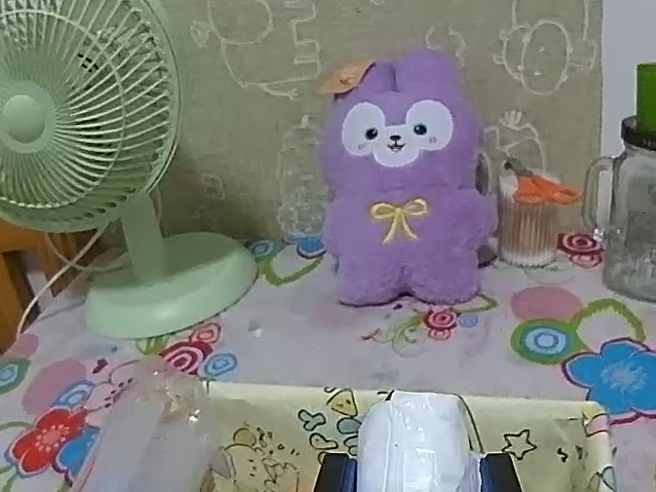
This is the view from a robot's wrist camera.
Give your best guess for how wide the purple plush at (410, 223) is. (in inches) roughly 4.7 inches
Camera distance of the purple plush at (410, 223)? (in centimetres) roughly 45.8 centimetres
